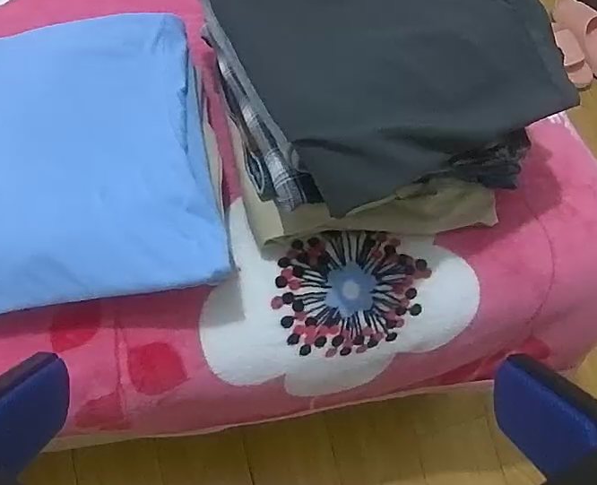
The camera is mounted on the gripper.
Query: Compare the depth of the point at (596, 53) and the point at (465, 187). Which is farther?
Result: The point at (596, 53)
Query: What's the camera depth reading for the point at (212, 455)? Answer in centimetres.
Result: 98.7 cm
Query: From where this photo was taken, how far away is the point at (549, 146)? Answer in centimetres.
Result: 66.5 cm
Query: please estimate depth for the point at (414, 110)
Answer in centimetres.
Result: 46.7 cm
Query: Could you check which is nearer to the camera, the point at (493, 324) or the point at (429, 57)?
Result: The point at (429, 57)
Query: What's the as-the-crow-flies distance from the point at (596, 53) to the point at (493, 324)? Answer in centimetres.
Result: 112.2 cm
